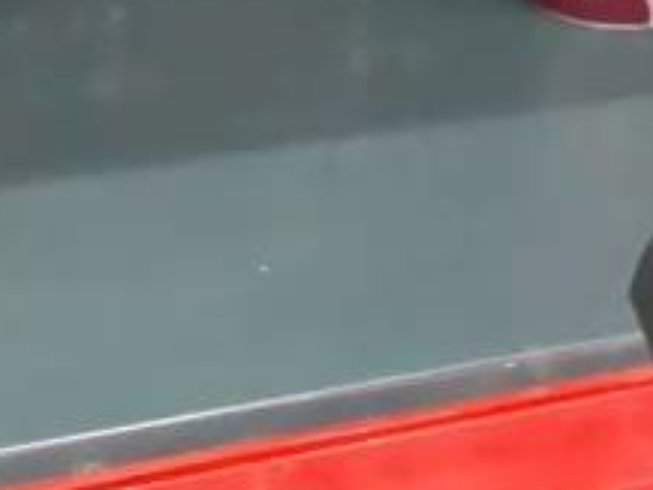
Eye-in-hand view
(1) Which one is farther, camera-wise: point (482, 40) or point (437, 332)?
Solution: Point (482, 40)
(2) Camera-to-point (248, 323) range?
Solution: ~0.295 meters
(3) Taking 0.51 meters as the threshold, is point (368, 193) beyond it from the camera? True or false?
Solution: False
(4) At what distance from the camera does point (103, 383) appear?
Solution: ~0.271 meters
